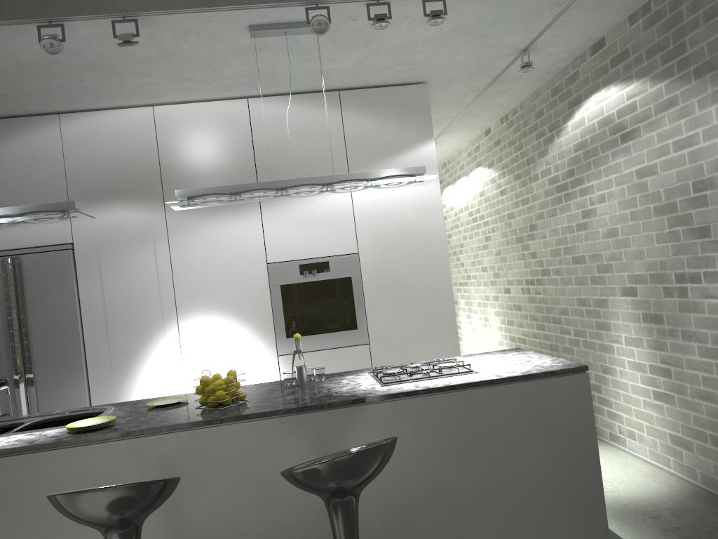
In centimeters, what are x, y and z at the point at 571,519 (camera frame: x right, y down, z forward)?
(100, 118, 294)

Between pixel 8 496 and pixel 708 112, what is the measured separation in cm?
392

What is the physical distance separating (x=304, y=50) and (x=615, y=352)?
311 centimetres

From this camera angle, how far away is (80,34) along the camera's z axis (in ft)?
10.9

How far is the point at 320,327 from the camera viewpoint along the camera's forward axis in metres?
4.72

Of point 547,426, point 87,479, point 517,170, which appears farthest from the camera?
point 517,170

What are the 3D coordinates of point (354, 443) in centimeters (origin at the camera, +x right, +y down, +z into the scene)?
(-2, 79, 283)

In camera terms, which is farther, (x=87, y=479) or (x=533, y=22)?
(x=533, y=22)

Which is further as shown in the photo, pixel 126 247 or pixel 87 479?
pixel 126 247

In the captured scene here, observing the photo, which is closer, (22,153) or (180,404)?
(180,404)

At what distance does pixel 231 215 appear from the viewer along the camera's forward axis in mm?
4670

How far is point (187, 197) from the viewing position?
3.45 meters

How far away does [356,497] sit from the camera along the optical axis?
2.32 metres

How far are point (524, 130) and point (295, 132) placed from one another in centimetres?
233

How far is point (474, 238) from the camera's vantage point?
774 cm

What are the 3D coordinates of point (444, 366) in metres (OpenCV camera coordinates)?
(0.45, 0.51, 3.29)

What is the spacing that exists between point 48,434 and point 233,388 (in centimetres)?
85

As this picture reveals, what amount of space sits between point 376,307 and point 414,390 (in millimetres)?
1928

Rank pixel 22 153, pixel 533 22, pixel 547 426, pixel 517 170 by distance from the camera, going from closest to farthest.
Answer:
pixel 547 426
pixel 533 22
pixel 22 153
pixel 517 170

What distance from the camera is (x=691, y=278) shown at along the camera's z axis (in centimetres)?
370

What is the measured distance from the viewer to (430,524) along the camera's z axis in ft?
9.37

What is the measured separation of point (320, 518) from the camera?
9.18 ft

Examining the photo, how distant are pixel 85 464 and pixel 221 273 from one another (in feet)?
6.97
